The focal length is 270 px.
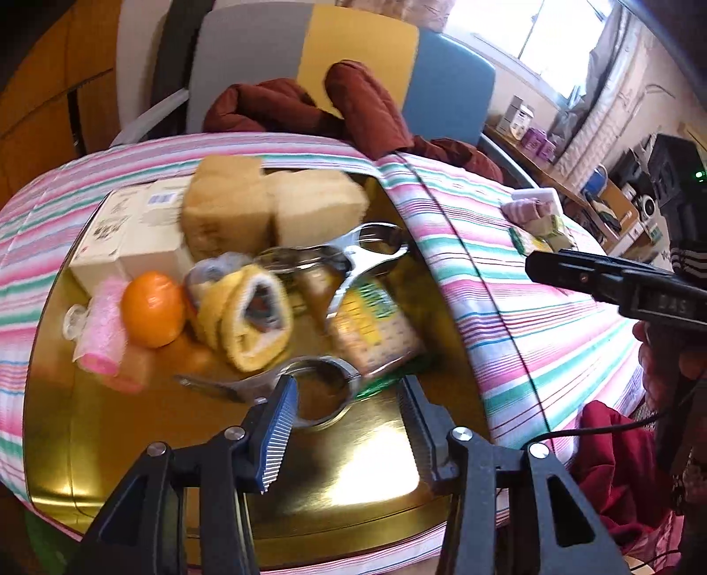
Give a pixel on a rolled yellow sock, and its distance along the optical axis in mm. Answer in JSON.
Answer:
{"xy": [248, 319], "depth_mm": 145}

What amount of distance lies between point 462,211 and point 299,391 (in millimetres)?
335

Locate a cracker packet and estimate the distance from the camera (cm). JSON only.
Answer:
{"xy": [376, 327], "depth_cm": 17.2}

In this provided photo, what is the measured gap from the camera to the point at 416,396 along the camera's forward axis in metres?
0.094

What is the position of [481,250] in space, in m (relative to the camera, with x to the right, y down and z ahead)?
(0.167, -0.074, 0.306)

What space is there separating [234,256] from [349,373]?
9.6 centimetres

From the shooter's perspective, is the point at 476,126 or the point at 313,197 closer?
the point at 313,197

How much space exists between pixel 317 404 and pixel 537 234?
43.5 centimetres

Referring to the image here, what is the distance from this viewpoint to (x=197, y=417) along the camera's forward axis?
0.142m

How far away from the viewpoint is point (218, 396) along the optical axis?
0.153m

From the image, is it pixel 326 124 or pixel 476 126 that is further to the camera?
pixel 476 126

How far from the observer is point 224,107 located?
317 mm

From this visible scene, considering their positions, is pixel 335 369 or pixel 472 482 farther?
pixel 335 369

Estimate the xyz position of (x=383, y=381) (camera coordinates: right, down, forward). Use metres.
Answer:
(0.022, 0.044, 0.161)

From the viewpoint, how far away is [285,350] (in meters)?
0.175

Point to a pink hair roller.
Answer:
(104, 327)

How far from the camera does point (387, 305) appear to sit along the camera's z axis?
0.598 ft

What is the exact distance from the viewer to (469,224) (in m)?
0.336

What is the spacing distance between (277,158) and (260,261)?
0.778 ft

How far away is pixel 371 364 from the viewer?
160 millimetres

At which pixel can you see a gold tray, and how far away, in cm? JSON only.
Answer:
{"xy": [133, 442], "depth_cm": 11.8}
